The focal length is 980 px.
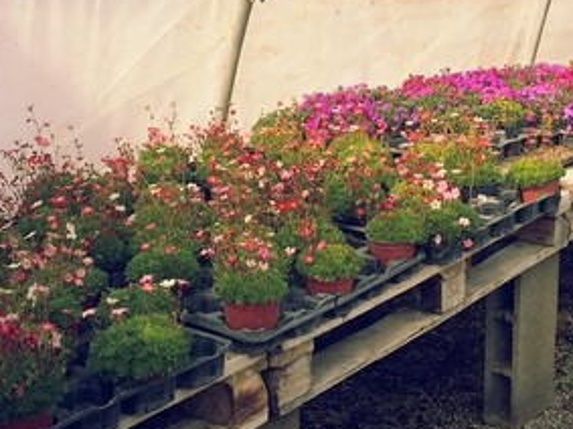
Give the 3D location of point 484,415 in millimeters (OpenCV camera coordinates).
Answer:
(953, 968, 4634)

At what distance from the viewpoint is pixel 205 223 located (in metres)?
3.61

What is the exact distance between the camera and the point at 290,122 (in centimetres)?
458

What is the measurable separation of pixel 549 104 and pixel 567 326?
134 cm

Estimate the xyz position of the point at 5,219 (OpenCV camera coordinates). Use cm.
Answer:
(-99, 2, 352)

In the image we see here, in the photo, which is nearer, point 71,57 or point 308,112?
point 71,57

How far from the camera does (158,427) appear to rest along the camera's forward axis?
320cm

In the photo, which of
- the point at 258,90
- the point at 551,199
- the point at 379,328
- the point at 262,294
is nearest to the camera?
the point at 262,294

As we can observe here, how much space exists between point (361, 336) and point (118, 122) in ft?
5.37

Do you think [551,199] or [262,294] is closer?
[262,294]

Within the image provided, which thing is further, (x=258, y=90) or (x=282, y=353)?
(x=258, y=90)

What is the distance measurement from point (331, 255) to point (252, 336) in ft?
1.49

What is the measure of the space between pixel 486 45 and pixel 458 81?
1.28 metres

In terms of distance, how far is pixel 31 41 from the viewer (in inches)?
157

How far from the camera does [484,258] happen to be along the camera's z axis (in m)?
4.37

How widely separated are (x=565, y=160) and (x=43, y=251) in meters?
3.01

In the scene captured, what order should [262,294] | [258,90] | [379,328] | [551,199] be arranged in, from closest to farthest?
1. [262,294]
2. [379,328]
3. [551,199]
4. [258,90]

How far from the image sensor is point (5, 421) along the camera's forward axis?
2288 mm

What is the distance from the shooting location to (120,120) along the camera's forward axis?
447cm

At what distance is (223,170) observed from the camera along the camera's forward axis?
3.85 meters

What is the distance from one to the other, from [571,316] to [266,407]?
11.6 ft

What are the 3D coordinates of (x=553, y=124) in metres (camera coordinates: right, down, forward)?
(1.50, -0.51, 5.39)

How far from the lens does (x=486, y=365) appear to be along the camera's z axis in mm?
4598
